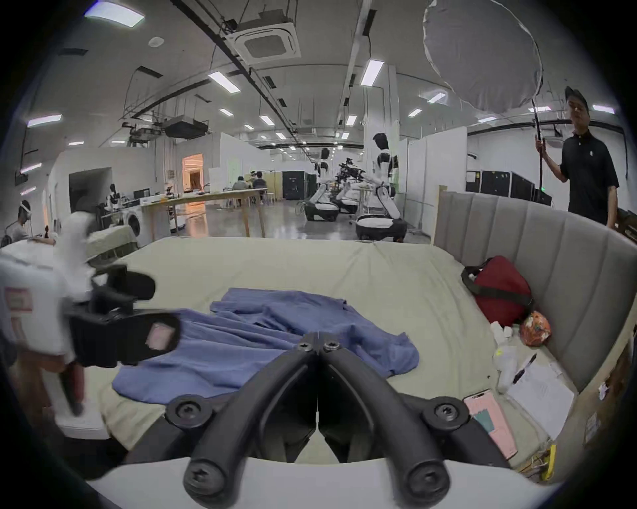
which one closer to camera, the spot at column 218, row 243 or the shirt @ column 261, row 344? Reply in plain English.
When the spot at column 218, row 243 and the shirt @ column 261, row 344 are compared by distance to the camera, the closer is the shirt @ column 261, row 344.

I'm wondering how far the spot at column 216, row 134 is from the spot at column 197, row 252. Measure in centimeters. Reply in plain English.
The distance from the spot at column 197, row 252 to the spot at column 216, row 134 is 721.3 centimeters.

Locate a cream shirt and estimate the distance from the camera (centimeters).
I'd need a view that shows the cream shirt, and this one doesn't.

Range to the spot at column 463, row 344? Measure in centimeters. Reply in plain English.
In this image, the depth of the spot at column 463, row 344 is roughly 32.3 centimeters.

